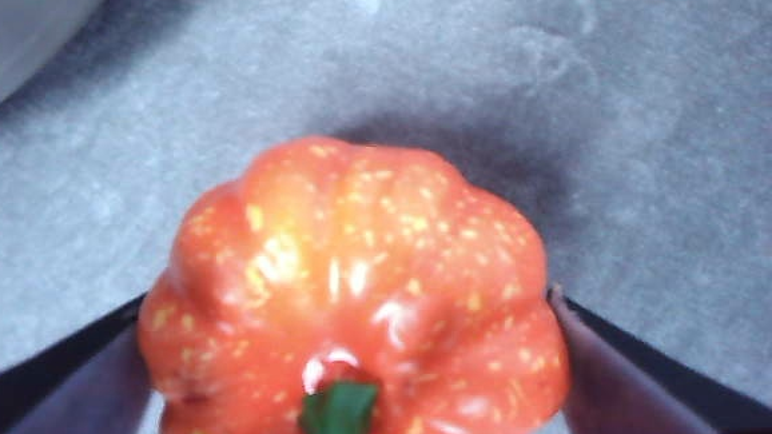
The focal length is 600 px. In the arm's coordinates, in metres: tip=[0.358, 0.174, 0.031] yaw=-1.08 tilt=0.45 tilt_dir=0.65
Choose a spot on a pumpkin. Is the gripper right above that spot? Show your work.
Pumpkin: pixel (351, 318)
Spot straight below the gripper: (354, 306)
Error right in the picture ≈ 0.002 m
Error up in the picture ≈ 0.002 m
Picture right, in the arm's axes = (cos(yaw), sin(yaw)) = (cos(-1.08), sin(-1.08)) = (0.471, -0.882)
Picture up, in the arm's axes = (-sin(yaw), cos(yaw)) = (0.882, 0.471)
Move = error right · picture right + error up · picture up = 0.002 · (0.471, -0.882) + 0.002 · (0.882, 0.471) = (0.003, -0.001) m
Target = tip + move = (0.358, 0.174) + (0.003, -0.001) = (0.361, 0.173) m
Length of the move = √(0.003² + (-0.001)²) = 0.003 m
Lined up (within 0.02 m)? 0.003 < 0.02, so yes
